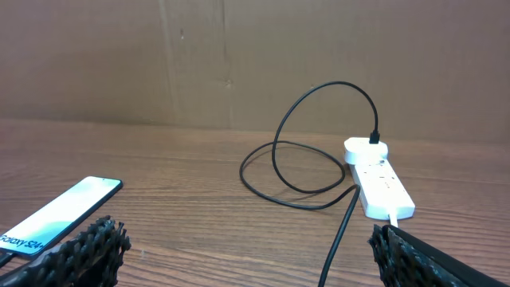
- forward fingertip travel left to the phone: 18.5 centimetres
- gripper lateral delta to the phone: 27.9 centimetres to the left
